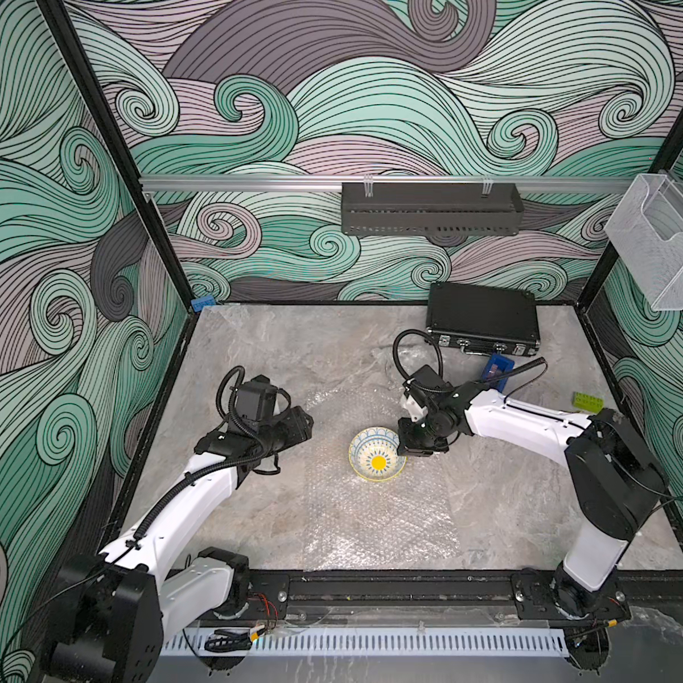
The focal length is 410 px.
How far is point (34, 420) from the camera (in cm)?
70.3
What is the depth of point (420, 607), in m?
0.739
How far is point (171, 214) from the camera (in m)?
1.060
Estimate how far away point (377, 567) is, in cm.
78.2
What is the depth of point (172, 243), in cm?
111.9
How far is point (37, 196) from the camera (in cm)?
70.3
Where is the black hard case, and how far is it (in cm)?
(478, 316), 115.8 cm
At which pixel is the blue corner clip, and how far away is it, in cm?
(198, 304), 124.4 cm
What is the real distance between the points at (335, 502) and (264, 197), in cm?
74.0
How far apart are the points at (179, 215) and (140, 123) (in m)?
0.233
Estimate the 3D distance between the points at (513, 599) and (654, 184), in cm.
92.0
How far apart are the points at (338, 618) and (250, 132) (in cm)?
98.6
